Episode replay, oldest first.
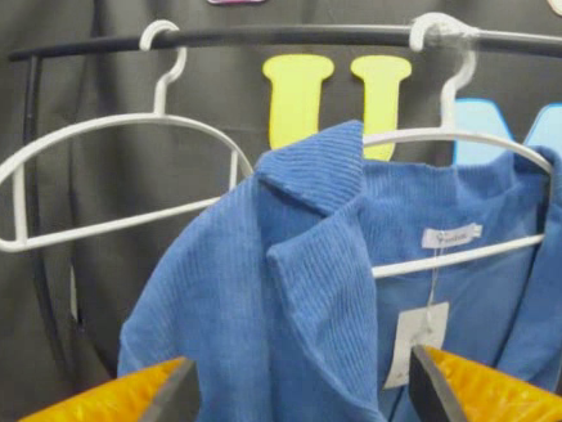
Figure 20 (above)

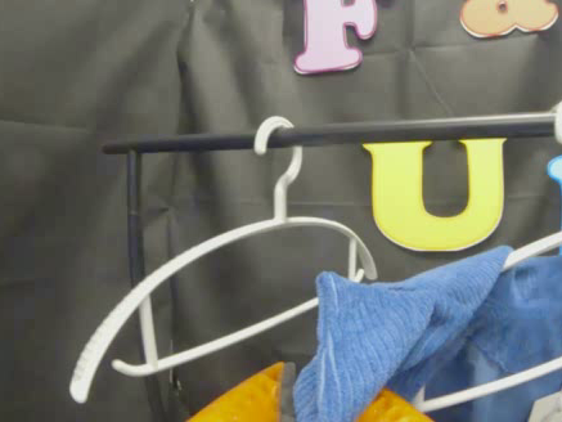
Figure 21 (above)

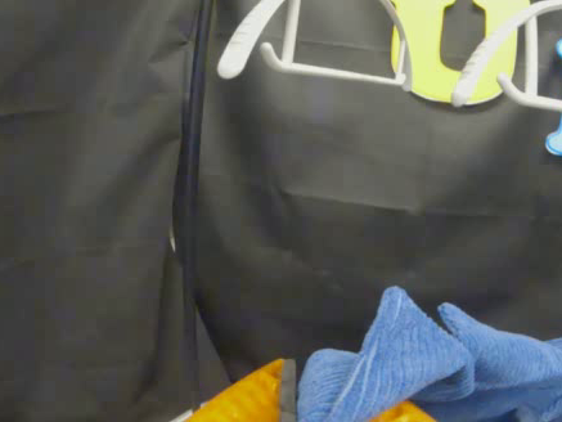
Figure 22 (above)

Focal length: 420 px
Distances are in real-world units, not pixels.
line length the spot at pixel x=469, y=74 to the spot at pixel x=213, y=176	86.2 cm
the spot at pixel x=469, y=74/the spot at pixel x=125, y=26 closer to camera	the spot at pixel x=469, y=74
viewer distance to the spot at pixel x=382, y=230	92.4 cm
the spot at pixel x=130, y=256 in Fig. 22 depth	94.2 cm
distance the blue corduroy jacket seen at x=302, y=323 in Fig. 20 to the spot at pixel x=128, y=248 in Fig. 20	85.8 cm
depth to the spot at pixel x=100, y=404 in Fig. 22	91.0 cm
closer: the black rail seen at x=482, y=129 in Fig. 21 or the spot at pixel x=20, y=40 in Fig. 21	the black rail seen at x=482, y=129 in Fig. 21
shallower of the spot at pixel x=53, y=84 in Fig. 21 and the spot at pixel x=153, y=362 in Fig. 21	the spot at pixel x=153, y=362 in Fig. 21
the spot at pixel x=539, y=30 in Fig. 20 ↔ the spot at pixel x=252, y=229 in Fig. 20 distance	94.5 cm
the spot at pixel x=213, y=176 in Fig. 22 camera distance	102.5 cm
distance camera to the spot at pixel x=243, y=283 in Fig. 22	107.5 cm
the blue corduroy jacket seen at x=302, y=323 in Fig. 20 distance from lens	18.9 cm
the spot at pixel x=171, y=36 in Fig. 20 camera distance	32.3 cm
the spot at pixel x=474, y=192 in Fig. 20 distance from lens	30.9 cm
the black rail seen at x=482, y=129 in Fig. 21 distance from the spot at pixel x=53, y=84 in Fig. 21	91.4 cm
